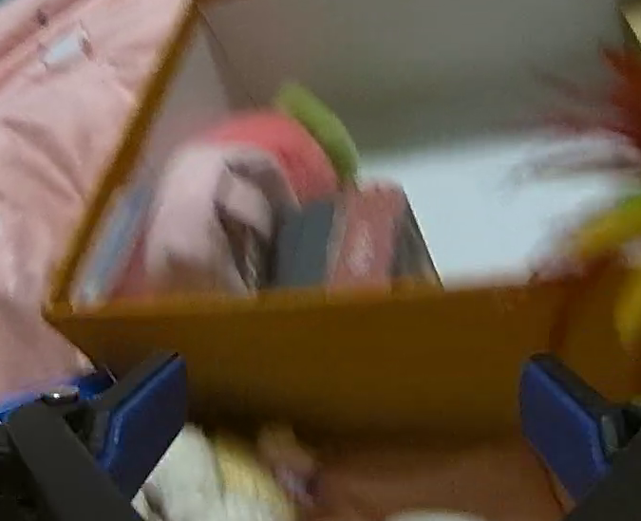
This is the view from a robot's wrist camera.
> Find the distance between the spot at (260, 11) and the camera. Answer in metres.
Roughly 0.379 m.
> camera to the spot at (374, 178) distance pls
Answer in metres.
Looks like 0.399 m.
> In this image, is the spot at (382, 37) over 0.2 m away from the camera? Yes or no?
yes
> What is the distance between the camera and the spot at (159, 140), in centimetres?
Estimated at 34.3 cm.
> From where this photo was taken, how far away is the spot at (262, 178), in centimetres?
Somewhere near 28.5 cm.
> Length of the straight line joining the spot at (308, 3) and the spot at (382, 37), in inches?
I'd say 1.8 in.
